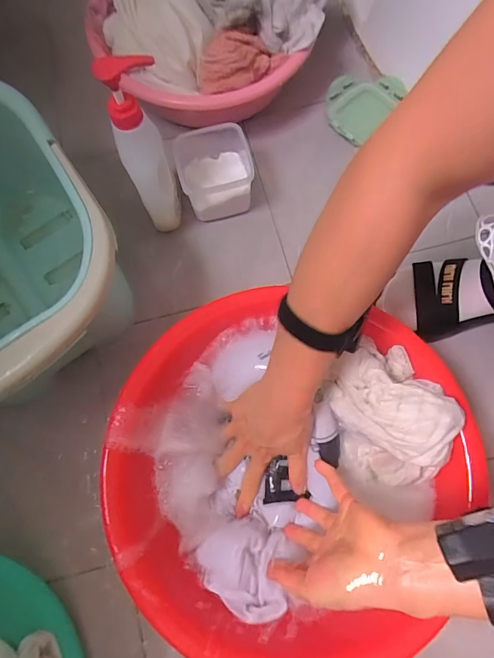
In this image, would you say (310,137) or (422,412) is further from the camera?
(310,137)

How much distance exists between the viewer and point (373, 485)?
440 millimetres

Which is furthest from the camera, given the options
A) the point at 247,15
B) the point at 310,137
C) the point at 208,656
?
the point at 310,137

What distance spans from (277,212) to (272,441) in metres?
0.350

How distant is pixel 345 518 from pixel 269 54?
58.9cm

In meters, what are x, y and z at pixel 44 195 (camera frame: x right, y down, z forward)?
(-0.303, -0.200, 0.600)

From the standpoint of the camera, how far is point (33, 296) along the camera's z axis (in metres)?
0.569

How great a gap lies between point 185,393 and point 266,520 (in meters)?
0.173

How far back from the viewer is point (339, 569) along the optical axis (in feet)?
1.005

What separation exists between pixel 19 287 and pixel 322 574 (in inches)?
20.69

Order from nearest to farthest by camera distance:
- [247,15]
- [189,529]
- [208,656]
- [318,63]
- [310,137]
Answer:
1. [208,656]
2. [189,529]
3. [247,15]
4. [310,137]
5. [318,63]

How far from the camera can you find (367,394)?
0.419 meters

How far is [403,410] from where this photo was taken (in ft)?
1.293

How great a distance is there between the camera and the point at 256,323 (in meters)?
0.474

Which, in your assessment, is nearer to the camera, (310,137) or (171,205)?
(171,205)

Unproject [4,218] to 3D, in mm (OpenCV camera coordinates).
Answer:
(-354, -162, 584)

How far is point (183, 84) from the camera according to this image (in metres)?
0.554

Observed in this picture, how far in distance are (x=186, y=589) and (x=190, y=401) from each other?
19.4 cm

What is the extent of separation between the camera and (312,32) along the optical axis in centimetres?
54.2

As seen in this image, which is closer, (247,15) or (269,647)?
(269,647)

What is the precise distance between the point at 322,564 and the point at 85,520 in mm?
328

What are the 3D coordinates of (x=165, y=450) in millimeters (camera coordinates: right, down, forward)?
(-93, 139, 460)

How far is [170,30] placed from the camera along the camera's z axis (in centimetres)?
52.7
